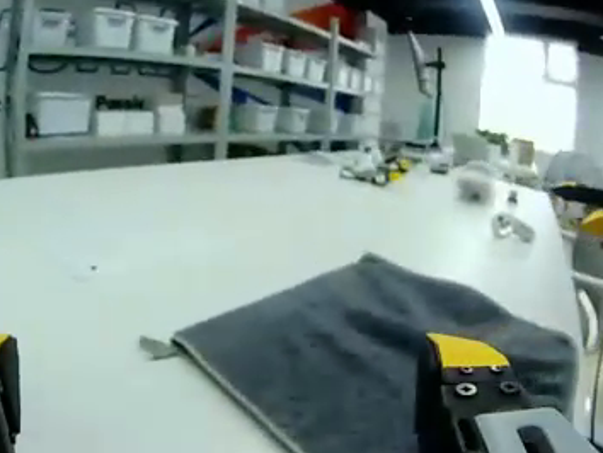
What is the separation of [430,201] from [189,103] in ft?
8.42

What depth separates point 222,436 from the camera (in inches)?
9.02

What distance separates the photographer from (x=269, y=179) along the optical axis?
1.10m

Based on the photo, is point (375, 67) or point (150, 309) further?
point (375, 67)

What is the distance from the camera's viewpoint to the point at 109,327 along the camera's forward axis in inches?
12.44

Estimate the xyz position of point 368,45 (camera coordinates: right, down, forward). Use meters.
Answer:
(1.062, -2.476, 4.605)

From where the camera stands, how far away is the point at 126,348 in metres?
0.29

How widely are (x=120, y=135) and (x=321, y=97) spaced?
272.2 centimetres

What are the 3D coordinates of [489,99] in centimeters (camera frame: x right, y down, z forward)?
(309.5, -182.5, 493.8)

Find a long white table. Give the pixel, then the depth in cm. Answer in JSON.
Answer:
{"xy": [89, 269], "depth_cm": 40.8}

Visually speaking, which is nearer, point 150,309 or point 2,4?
point 150,309

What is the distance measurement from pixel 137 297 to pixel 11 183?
0.64 meters

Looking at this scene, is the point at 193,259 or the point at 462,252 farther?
the point at 462,252

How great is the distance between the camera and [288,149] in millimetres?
4027

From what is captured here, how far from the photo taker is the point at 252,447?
0.23 m

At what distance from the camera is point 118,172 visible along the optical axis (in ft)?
3.09

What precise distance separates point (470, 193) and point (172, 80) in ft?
8.65

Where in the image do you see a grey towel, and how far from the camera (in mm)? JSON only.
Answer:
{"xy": [379, 363], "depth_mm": 317}

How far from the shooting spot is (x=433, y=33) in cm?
522.2
